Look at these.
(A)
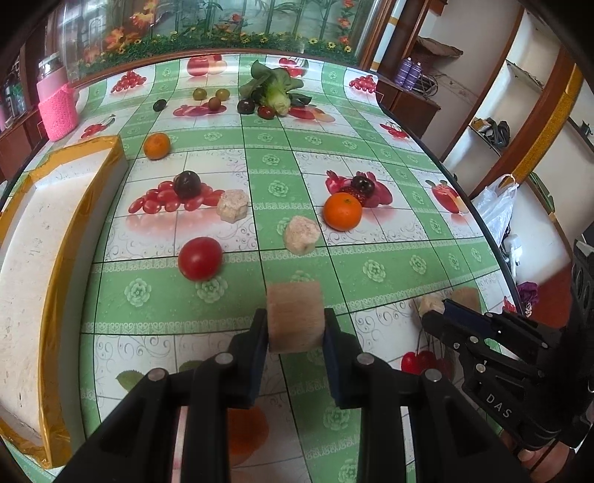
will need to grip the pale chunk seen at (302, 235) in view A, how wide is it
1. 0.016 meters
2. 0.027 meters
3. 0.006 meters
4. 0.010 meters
2
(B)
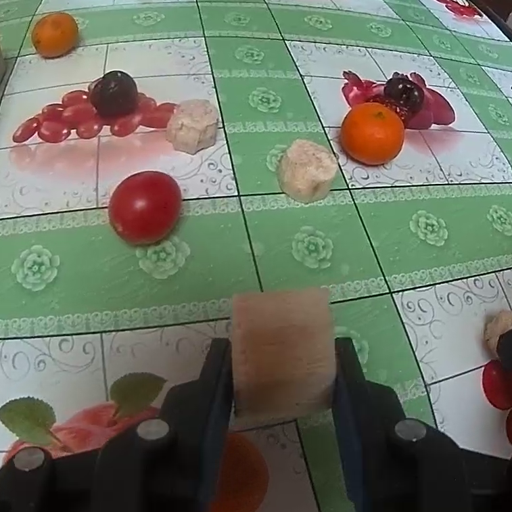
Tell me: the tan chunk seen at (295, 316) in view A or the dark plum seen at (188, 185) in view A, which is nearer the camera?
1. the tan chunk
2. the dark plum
1
